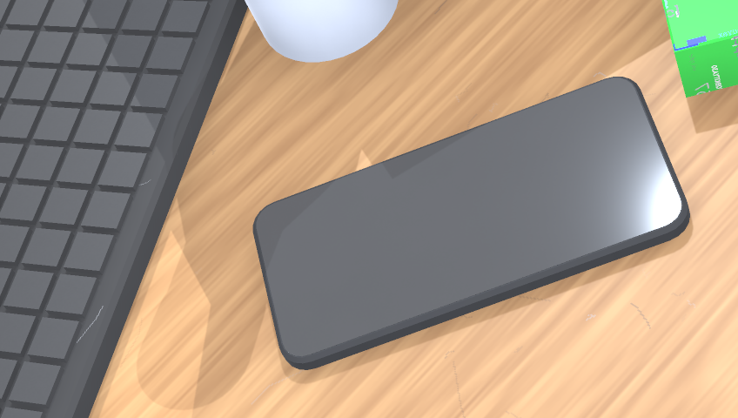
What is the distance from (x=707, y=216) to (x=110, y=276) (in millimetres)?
223

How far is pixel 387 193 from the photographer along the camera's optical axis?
0.691m

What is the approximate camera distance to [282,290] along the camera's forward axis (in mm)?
681

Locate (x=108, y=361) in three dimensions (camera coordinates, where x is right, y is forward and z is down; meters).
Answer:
(-0.097, 0.693, 0.057)

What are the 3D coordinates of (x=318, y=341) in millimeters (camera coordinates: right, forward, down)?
(-18, 664, 47)

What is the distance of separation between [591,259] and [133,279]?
0.176 metres

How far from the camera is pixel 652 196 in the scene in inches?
25.83

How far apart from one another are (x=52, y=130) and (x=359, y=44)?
0.421 ft

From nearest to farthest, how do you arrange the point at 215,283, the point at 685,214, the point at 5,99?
1. the point at 685,214
2. the point at 215,283
3. the point at 5,99

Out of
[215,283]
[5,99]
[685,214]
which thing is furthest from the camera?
[5,99]

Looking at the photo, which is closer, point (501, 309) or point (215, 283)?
point (501, 309)

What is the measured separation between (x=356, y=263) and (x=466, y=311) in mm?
47

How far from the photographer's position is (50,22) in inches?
30.84

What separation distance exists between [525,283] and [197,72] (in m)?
0.175

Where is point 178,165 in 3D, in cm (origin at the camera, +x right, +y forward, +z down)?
(-7.5, 73.1, -1.7)

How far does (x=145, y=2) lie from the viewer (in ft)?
2.536

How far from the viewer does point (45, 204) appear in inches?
28.78

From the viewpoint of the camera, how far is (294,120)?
0.736m

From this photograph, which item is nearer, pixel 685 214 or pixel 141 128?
pixel 685 214

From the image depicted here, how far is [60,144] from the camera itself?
0.746 m

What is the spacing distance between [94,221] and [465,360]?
0.161m

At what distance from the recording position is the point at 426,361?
0.655m
